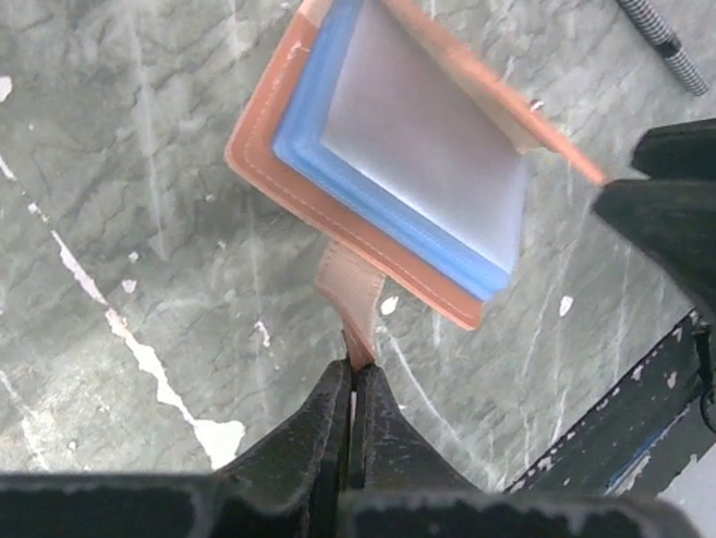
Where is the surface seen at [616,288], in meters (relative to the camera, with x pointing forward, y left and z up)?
(0.305, -0.137, -0.010)

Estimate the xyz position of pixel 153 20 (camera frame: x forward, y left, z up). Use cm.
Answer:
(16.7, 5.6, 6.8)

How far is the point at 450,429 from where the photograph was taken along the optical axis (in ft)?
0.860

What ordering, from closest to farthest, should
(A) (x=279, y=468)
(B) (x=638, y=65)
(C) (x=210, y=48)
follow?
(A) (x=279, y=468)
(C) (x=210, y=48)
(B) (x=638, y=65)

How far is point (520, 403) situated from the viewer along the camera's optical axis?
28.4 centimetres

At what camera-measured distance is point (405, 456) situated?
0.086 m

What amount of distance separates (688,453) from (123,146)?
397mm

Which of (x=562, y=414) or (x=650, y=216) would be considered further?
(x=562, y=414)

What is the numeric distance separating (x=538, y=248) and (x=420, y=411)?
92 mm

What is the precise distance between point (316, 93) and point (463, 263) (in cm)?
7.0

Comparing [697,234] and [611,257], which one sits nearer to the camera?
[697,234]

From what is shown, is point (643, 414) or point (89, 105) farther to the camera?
point (643, 414)

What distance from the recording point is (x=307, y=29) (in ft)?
0.593

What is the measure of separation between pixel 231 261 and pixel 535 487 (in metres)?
0.213

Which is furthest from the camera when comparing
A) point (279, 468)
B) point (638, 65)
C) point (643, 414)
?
point (643, 414)

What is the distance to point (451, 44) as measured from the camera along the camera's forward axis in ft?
0.670

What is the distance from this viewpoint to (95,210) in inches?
6.65

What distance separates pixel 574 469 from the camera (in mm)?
320

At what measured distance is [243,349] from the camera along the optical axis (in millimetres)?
201

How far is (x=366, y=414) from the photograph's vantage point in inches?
4.14

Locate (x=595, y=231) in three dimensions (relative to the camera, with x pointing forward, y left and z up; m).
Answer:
(0.285, -0.117, 0.018)

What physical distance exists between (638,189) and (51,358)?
0.173m

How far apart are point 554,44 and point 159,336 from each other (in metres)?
0.194
